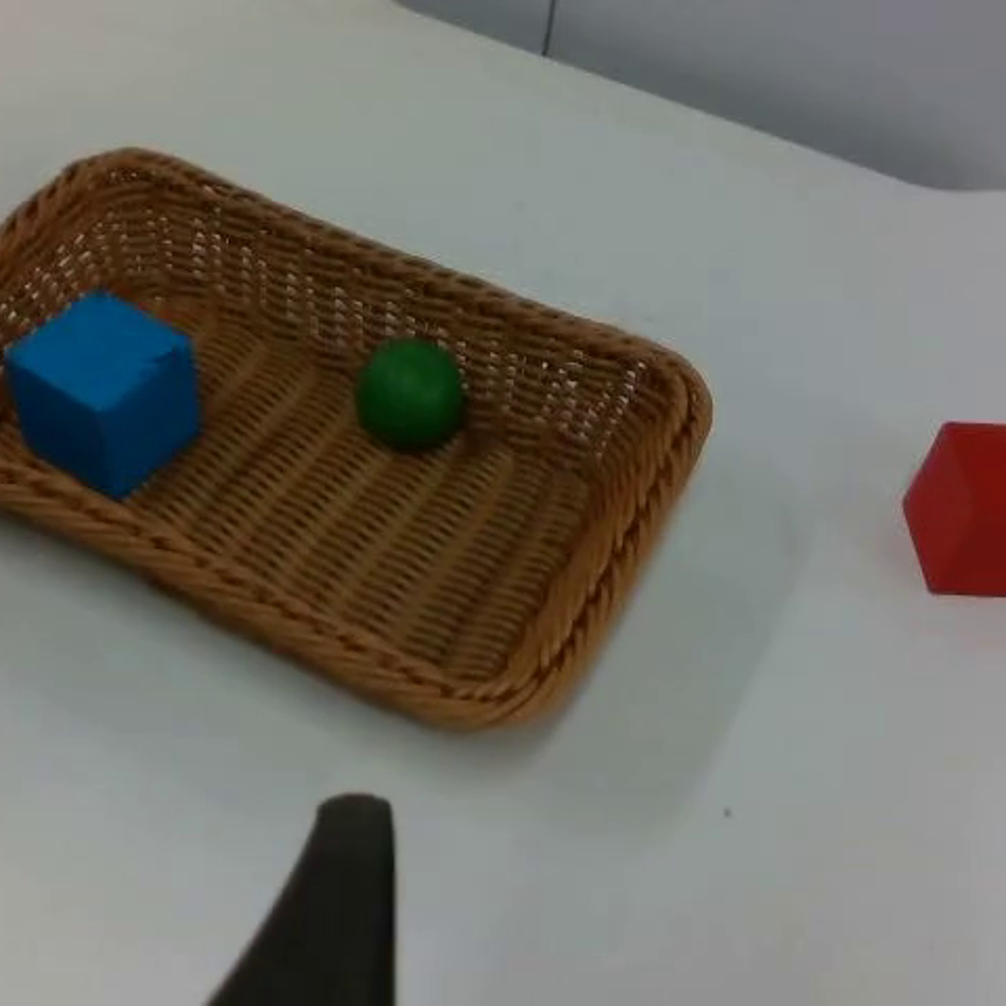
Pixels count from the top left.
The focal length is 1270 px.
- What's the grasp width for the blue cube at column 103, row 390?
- 7.6 cm
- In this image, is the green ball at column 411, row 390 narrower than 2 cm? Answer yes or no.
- No
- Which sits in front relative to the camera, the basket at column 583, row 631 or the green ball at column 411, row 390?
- The basket
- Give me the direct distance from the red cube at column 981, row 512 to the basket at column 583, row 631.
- 17.3 cm
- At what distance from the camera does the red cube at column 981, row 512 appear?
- 47.0 cm
